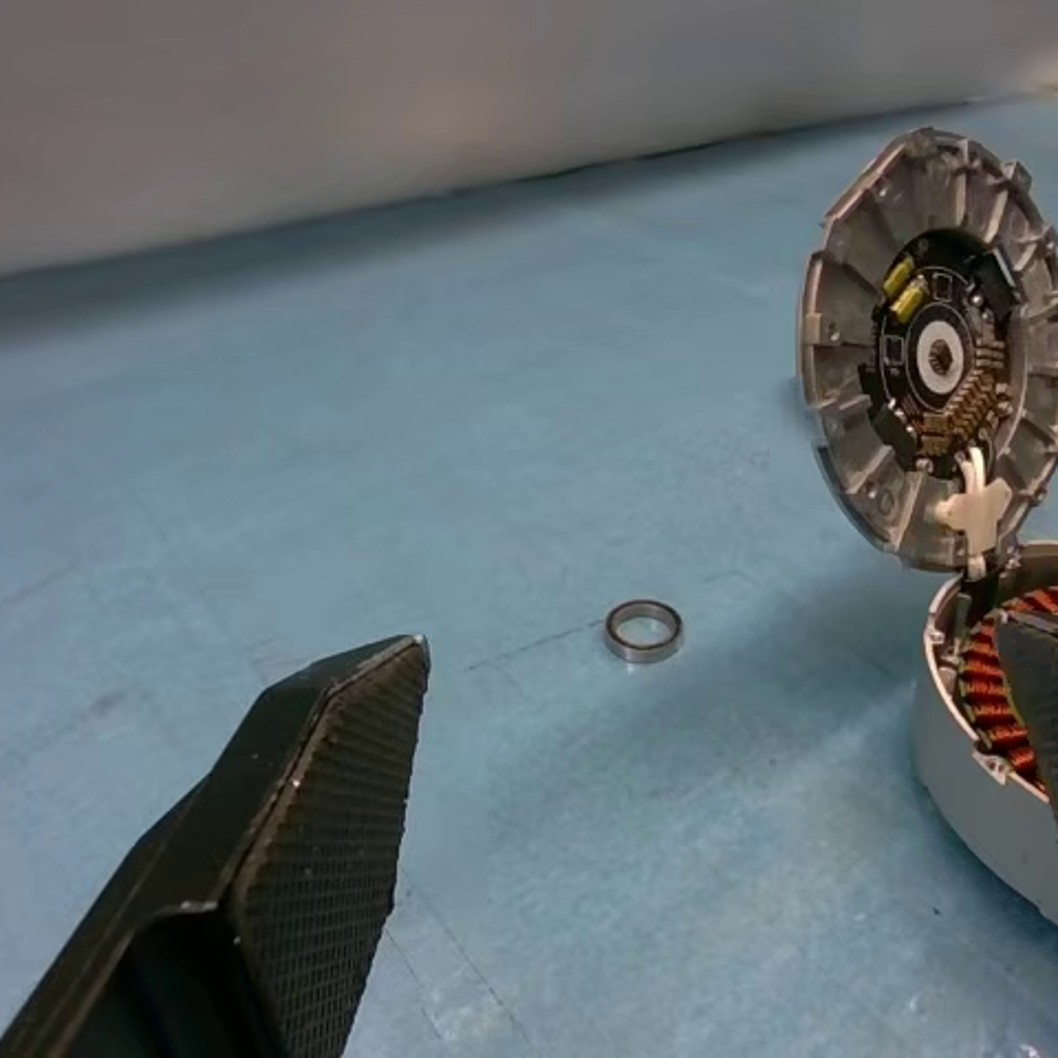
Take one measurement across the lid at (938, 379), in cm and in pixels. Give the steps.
Physical size ≈ 9.1 cm
Edge pixels: (938, 131), (938, 567)
Size in pixels = 567 − 131 = 436 px
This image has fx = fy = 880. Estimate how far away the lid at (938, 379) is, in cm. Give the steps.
Depth = focal length × physical size ÷ size in pixels = 880 × 9.1 ÷ 436 = 18.4 cm
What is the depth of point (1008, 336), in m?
0.201
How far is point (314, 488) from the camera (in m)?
0.297
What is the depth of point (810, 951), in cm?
15.8
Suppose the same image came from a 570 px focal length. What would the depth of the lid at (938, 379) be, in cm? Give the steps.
Depth = focal length × physical size ÷ size in pixels = 570 × 9.1 ÷ 436 = 11.9 cm
